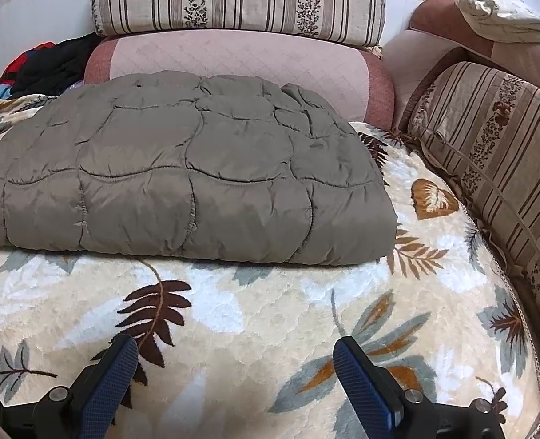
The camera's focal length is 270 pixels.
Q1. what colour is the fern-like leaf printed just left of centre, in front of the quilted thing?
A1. dark brown

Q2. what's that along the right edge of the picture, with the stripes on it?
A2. it's a striped cushion with a floral pattern, leaning at the side.

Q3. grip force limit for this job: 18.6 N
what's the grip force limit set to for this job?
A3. the grip force limit is 18.6 N.

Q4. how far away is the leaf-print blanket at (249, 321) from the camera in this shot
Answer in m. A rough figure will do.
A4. 0.22 m

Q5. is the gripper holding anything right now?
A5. no, the gripper's fingers are open and there's nothing between them.

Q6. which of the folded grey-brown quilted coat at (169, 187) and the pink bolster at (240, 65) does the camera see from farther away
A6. the pink bolster

